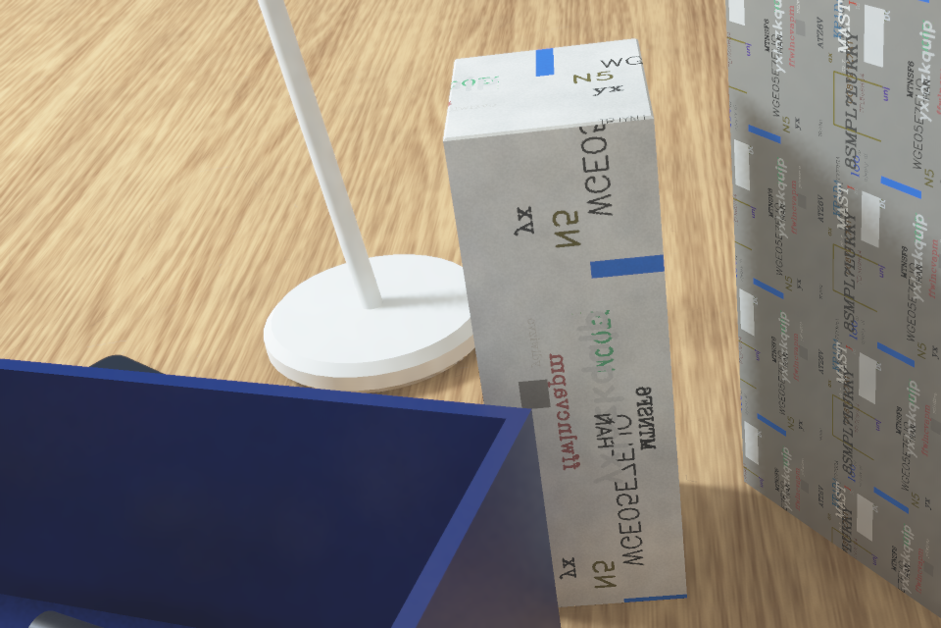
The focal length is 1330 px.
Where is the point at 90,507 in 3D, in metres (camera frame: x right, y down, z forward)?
(-0.145, 0.074, 0.508)

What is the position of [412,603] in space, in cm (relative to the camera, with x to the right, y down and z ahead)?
(-1.5, 7.6, 34.8)

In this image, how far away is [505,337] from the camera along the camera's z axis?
450mm

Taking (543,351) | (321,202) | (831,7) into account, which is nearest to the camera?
(831,7)

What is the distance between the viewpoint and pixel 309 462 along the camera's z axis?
455mm

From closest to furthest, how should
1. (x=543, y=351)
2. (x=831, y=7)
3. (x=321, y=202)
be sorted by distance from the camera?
(x=831, y=7), (x=543, y=351), (x=321, y=202)

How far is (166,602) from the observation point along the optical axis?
20.60 inches

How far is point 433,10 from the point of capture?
118.1cm

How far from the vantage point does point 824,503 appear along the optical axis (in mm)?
516

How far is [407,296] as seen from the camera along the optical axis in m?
0.70

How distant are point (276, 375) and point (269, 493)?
8.67 inches

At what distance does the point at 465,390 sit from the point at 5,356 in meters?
0.27

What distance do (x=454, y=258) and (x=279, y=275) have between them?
103 millimetres

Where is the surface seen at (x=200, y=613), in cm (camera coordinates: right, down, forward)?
(-10.5, 11.7, 51.9)

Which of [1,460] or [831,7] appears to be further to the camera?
[1,460]

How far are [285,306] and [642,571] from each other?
284 mm

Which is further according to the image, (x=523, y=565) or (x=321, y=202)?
(x=321, y=202)

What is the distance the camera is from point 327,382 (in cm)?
65.5

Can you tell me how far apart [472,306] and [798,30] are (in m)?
0.14

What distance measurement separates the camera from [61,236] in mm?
870

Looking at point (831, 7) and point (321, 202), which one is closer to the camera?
point (831, 7)

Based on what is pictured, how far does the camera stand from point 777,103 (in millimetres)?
453

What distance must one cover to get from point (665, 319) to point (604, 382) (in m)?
0.03
